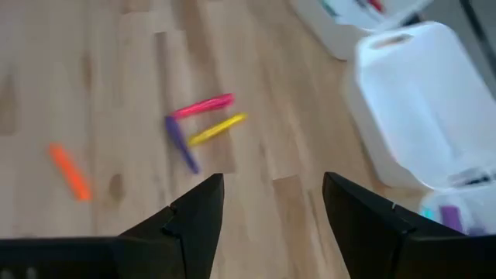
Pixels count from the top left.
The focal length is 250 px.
forward distance from fingertips along the gripper's axis to the pink marker at pixel x=214, y=104 - 0.247 m
forward TCP travel left to the orange marker at pixel x=60, y=157 - 0.192 m
fingertips → the yellow marker at pixel x=222, y=126 - 0.238 m
